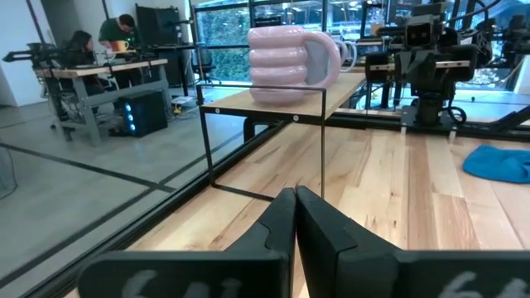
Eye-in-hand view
| the lilac mug depth (from camera) (cm) | 37 |
| lens-to-handle at column 315, row 36 distance (cm) | 36 |
| the lilac mug width across (cm) | 8 |
| the lilac mug span (cm) | 13 |
